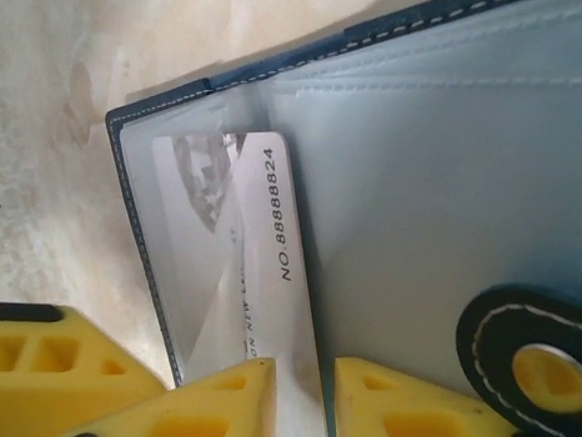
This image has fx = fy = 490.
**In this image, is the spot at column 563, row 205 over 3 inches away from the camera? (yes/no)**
No.

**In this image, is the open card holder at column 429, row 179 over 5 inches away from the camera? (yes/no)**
No.

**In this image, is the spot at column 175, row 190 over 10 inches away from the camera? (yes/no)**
No.

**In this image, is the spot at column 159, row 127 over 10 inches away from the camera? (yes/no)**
No.

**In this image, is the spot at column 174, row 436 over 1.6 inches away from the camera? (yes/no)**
Yes.

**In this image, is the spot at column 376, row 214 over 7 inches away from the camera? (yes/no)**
No.

